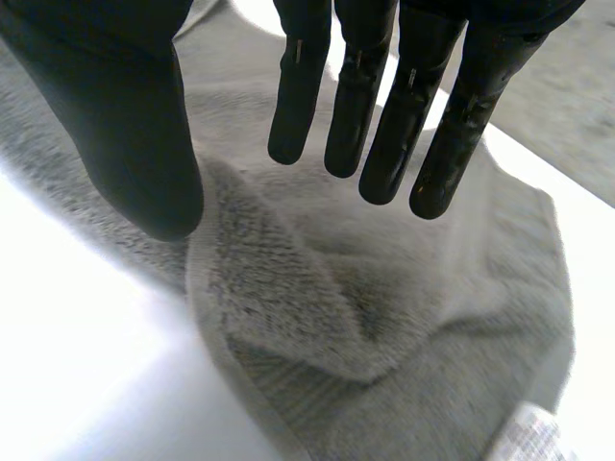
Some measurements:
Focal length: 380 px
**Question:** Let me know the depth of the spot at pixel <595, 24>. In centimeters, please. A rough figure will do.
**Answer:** 47 cm

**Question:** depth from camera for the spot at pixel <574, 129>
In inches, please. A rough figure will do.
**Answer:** 20 in

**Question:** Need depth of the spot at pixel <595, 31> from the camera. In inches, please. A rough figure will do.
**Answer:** 18 in

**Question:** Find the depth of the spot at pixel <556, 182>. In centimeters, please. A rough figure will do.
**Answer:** 50 cm

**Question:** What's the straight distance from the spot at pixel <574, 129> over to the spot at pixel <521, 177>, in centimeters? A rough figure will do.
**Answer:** 12 cm

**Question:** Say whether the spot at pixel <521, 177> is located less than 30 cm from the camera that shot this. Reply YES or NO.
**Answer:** NO

